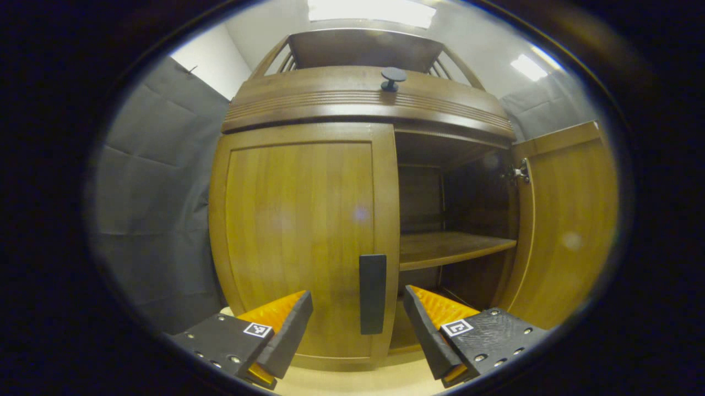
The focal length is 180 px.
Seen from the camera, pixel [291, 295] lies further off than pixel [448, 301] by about 2.5 centimetres.
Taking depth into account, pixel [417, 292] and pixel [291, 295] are 10.5 centimetres apart.
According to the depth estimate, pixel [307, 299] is 12.4 centimetres from the camera.
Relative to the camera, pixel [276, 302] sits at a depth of 10.5 centimetres.
